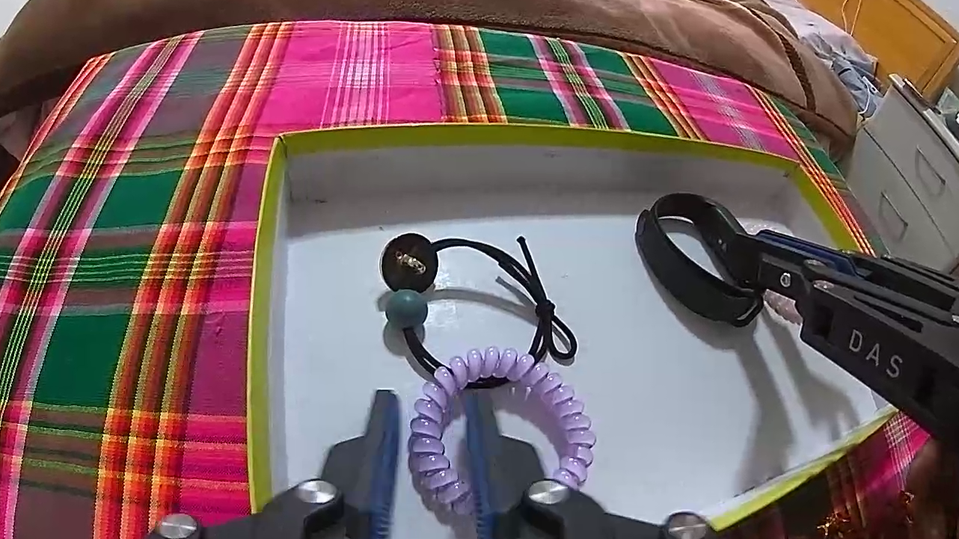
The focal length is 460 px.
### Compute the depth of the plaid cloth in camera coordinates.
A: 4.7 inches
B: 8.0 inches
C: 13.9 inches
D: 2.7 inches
A: 4.7 inches

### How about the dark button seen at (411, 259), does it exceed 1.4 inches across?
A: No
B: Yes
A: No

